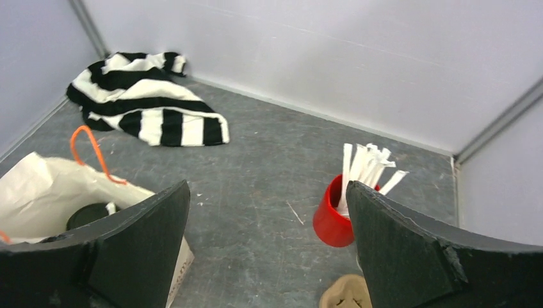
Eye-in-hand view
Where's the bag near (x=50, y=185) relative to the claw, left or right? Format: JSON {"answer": "left"}
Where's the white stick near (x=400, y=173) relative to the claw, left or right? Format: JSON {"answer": "right"}
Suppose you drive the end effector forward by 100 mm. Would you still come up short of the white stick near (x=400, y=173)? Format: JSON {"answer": true}
